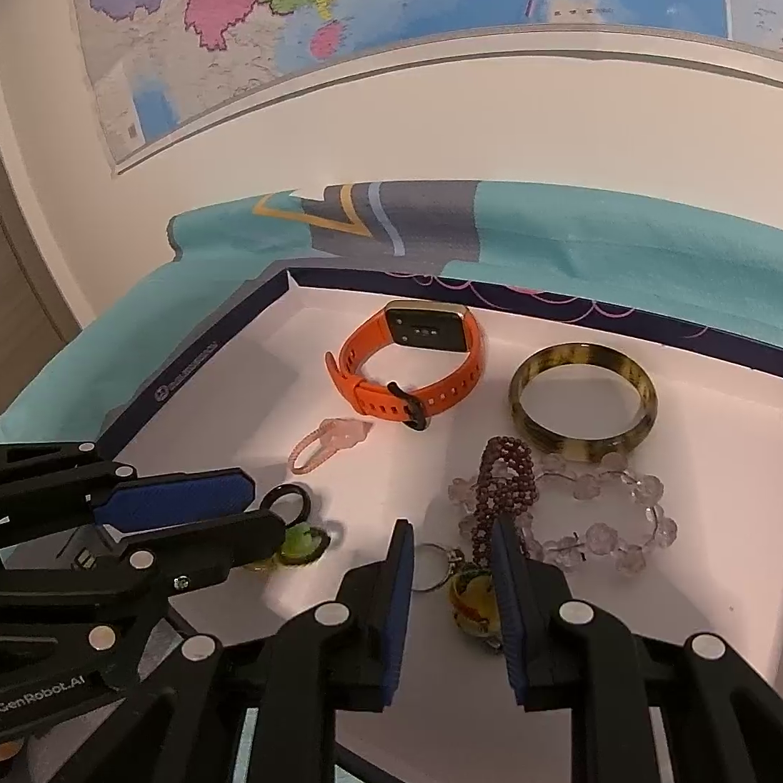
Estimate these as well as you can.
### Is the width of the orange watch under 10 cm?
yes

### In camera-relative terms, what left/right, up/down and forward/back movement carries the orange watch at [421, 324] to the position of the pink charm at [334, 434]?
3.6 cm left; 5.2 cm down; 2.3 cm back

